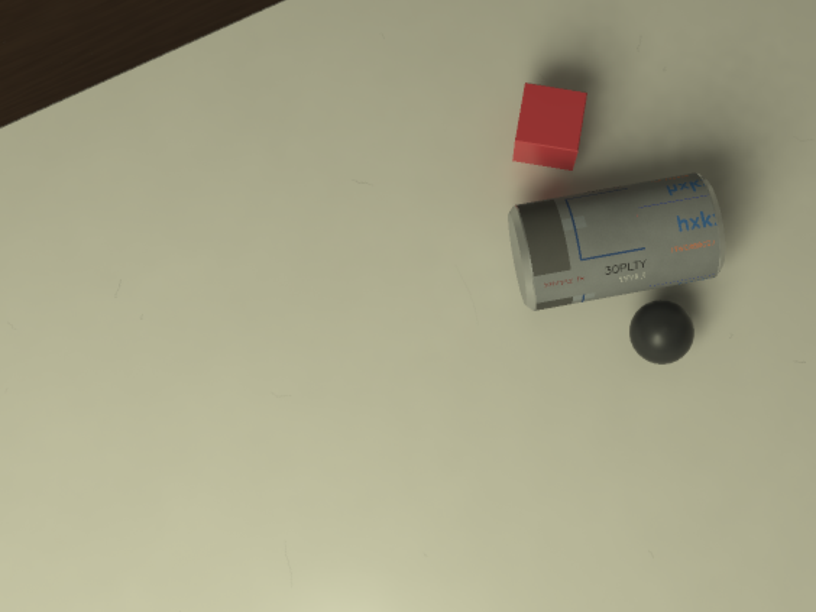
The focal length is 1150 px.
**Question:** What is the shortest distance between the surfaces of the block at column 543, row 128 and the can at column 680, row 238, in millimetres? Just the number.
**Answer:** 26

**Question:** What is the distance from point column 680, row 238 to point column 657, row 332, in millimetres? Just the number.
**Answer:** 59

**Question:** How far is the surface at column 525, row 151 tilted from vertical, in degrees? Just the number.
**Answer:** 0

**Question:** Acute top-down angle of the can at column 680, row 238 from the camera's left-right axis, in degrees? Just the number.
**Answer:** 10

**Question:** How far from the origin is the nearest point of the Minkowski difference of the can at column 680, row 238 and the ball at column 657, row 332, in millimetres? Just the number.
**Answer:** 7

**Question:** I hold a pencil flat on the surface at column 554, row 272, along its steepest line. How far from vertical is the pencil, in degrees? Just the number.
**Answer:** 56

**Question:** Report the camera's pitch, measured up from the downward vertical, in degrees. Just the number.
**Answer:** 11

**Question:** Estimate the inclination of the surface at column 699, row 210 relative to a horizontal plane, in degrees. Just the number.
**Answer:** 3

